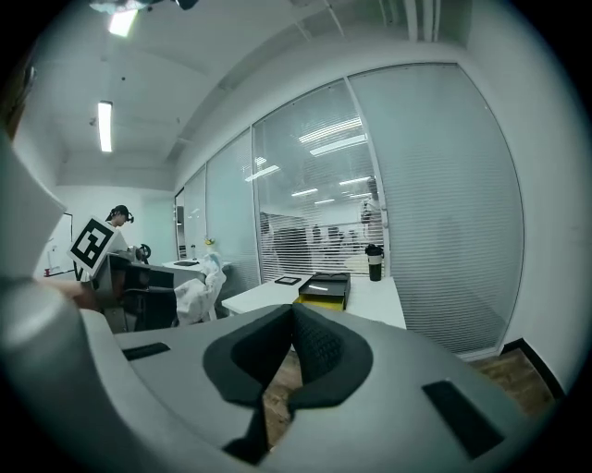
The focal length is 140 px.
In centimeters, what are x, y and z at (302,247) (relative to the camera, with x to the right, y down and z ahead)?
(4.8, 10.5, 109.9)

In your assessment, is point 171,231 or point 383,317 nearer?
point 383,317

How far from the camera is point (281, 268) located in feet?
3.98

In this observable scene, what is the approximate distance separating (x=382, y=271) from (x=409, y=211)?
0.40 meters

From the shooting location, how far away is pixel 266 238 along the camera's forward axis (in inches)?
50.74

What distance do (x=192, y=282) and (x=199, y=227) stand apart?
8.013ft

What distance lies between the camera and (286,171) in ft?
3.78

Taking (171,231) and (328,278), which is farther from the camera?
(171,231)

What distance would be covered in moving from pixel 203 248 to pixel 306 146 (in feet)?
6.16

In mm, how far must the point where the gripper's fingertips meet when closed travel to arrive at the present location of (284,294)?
678

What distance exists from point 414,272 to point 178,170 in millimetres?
4725

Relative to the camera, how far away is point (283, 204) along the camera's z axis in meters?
1.18

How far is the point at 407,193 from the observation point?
695 mm

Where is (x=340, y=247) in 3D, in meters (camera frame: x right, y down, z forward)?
(0.312, 0.092, 0.942)

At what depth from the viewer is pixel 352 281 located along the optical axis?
0.81 m

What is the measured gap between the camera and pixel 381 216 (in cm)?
78.4

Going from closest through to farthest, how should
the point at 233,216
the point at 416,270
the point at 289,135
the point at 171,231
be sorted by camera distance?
1. the point at 416,270
2. the point at 289,135
3. the point at 233,216
4. the point at 171,231

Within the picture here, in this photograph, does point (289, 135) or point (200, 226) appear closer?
point (289, 135)

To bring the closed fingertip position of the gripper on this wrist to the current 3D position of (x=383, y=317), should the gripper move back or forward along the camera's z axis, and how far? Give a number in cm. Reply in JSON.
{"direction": "forward", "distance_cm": 29.1}

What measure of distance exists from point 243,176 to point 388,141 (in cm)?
138.4

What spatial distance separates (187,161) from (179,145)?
804 millimetres

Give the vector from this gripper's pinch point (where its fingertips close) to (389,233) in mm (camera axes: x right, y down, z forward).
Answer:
(583, -57, 658)

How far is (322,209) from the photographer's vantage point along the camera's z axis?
100.1 centimetres

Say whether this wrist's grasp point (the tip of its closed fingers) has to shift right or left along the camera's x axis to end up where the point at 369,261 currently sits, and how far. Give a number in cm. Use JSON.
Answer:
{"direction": "right", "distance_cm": 43.8}

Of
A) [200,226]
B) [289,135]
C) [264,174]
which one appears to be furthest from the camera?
[200,226]

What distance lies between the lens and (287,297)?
2.229ft

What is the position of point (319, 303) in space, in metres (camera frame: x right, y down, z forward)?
(0.100, 0.297, 0.554)
